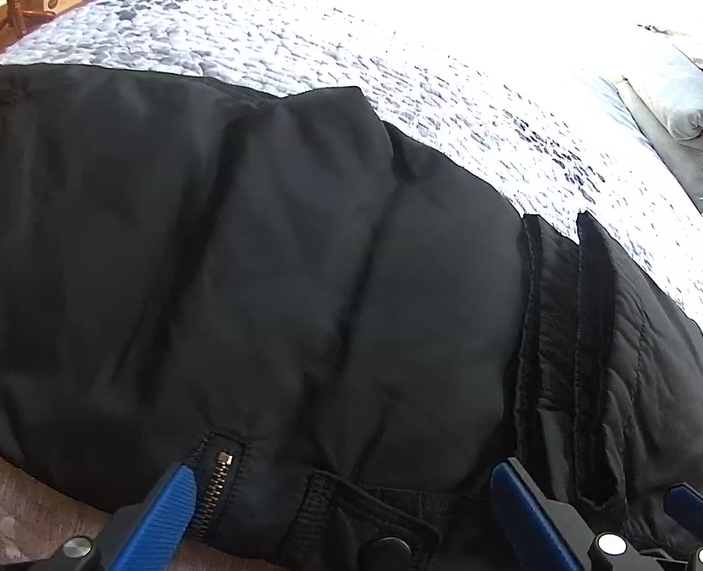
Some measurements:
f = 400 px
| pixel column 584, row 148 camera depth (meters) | 0.557 |
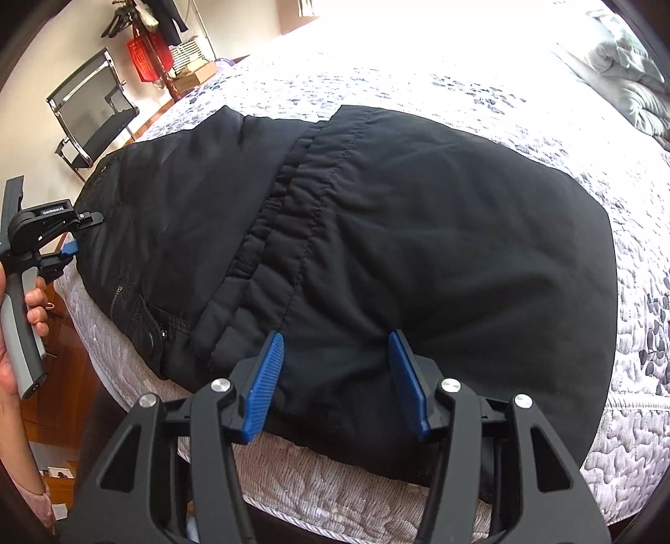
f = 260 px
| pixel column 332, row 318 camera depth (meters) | 0.119 |
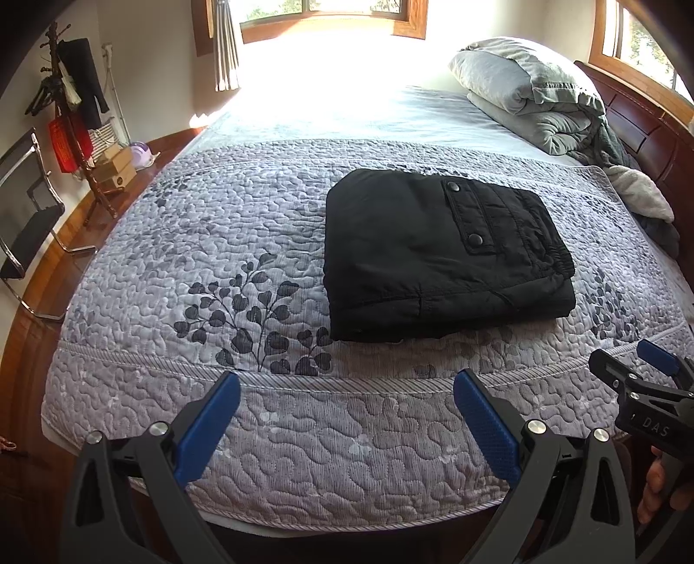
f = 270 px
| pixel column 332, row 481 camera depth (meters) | 0.199 |
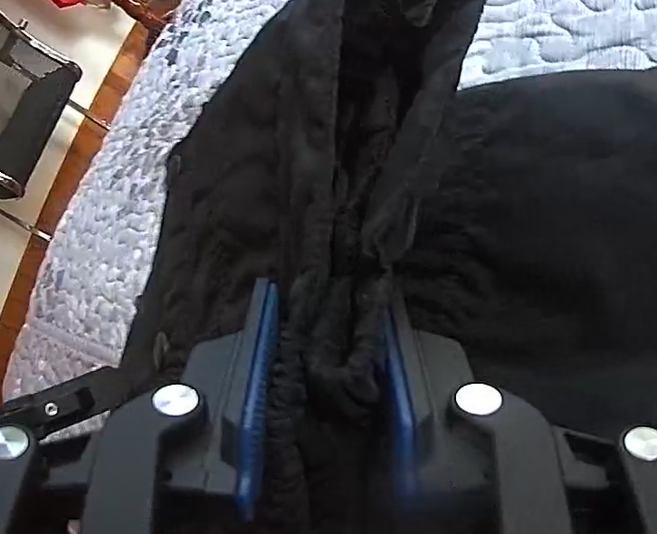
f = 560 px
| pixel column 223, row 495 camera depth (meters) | 0.069 |
